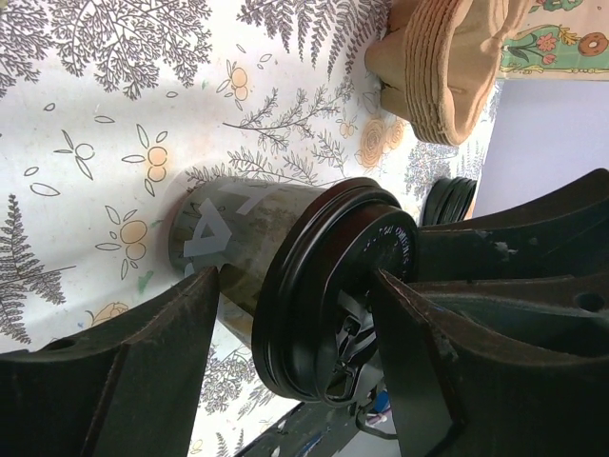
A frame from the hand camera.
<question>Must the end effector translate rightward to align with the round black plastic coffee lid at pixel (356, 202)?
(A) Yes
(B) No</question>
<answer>A</answer>
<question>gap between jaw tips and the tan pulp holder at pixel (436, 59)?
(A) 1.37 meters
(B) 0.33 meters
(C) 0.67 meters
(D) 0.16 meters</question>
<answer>D</answer>
